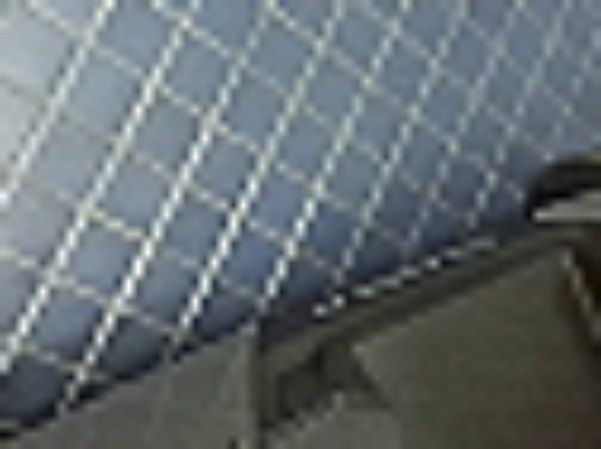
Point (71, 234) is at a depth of 621 millimetres.
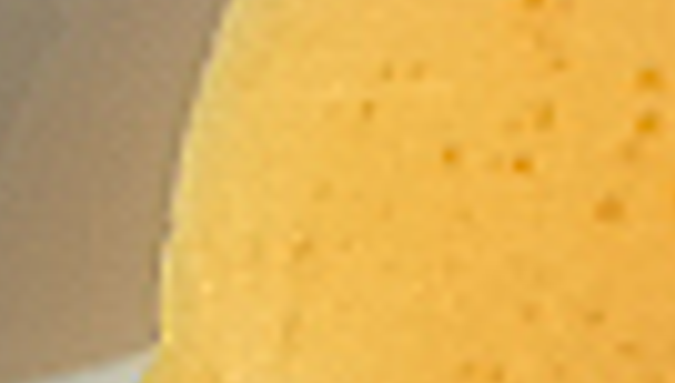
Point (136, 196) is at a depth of 186 millimetres.
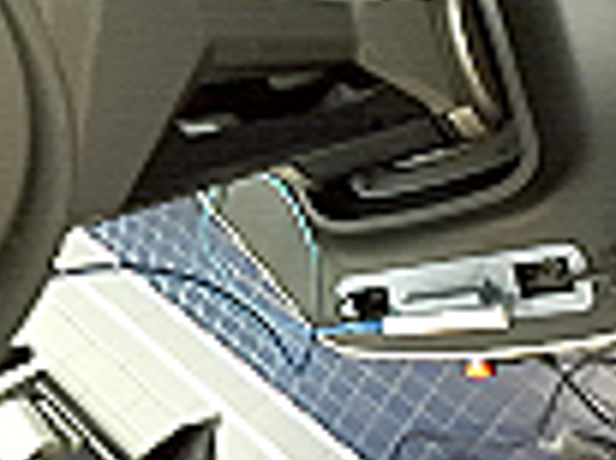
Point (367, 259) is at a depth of 498 millimetres.
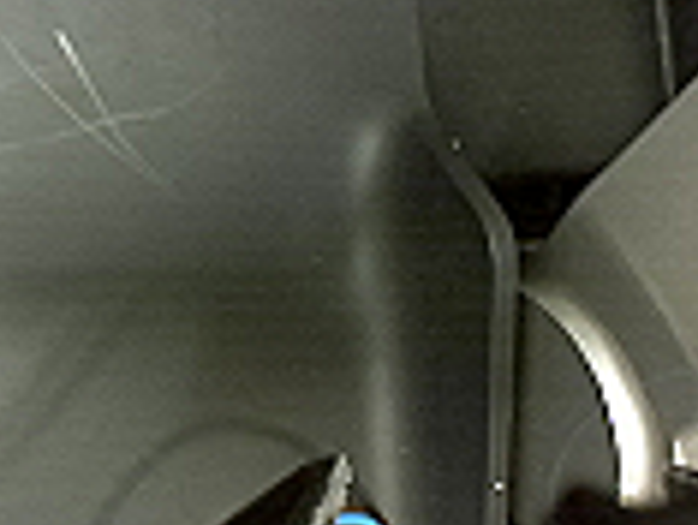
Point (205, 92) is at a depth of 178 millimetres.
